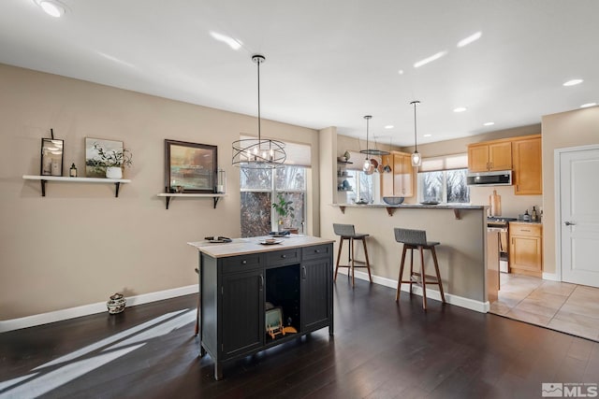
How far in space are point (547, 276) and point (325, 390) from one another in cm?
465

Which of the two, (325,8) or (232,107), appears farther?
(232,107)

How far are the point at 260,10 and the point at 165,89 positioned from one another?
2.03 m

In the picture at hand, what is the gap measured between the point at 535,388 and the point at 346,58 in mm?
3033

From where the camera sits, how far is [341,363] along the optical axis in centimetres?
234

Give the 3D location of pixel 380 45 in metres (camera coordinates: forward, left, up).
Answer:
(2.55, -0.71, 1.36)

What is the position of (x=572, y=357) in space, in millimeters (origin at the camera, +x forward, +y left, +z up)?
(2389, -2254, -1307)

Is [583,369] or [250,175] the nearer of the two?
[583,369]

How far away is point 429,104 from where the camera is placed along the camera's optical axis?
164 inches

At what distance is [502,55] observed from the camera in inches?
108

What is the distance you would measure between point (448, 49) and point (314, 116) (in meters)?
2.41

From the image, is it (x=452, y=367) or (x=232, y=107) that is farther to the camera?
(x=232, y=107)

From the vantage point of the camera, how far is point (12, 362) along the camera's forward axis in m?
2.37

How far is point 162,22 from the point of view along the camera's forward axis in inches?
88.0

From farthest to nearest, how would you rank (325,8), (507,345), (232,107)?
(232,107)
(507,345)
(325,8)

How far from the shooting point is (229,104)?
4109 mm

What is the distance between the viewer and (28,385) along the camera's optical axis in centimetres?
206

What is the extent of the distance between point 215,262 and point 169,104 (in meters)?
2.74

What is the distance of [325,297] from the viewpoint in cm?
281

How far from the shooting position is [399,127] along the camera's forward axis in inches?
219

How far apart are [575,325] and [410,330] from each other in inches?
67.3

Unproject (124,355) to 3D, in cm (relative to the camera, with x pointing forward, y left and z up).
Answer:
(246, 149, -133)

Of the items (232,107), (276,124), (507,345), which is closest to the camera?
(507,345)
